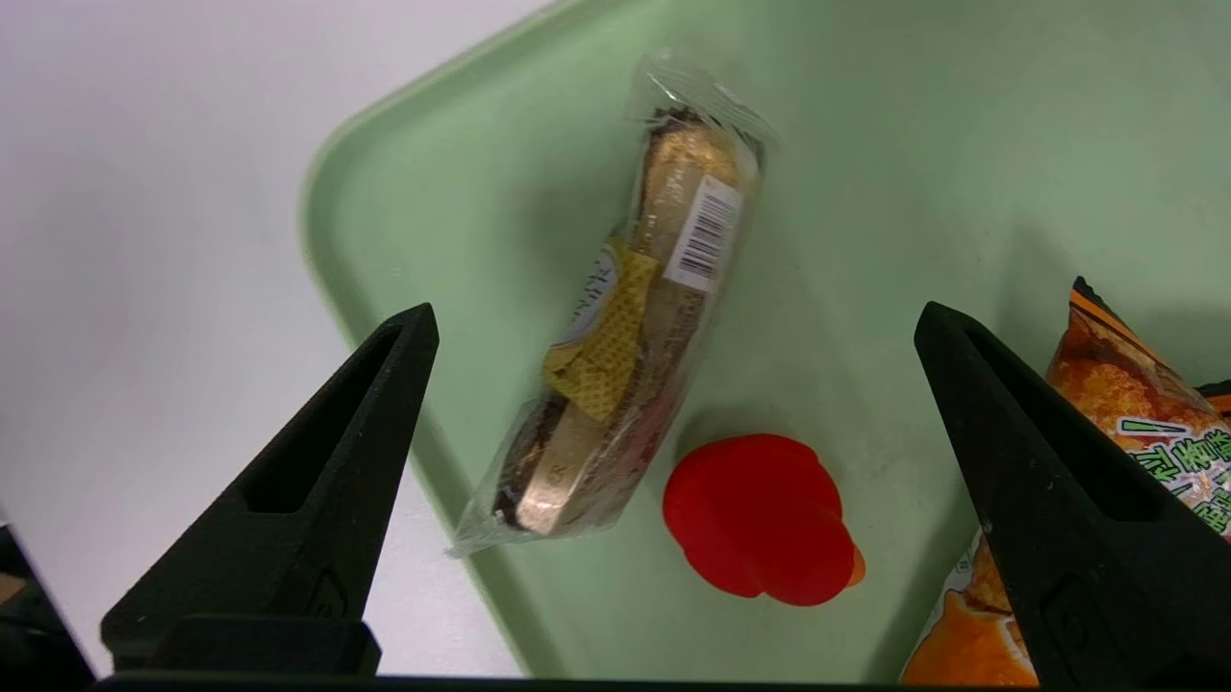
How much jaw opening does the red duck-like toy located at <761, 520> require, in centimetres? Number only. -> 4.4
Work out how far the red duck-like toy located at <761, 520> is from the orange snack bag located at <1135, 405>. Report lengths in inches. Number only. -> 3.4
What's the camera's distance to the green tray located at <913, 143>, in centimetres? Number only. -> 17.8
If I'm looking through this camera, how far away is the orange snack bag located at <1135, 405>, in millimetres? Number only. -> 133
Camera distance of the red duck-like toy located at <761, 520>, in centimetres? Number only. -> 15.8
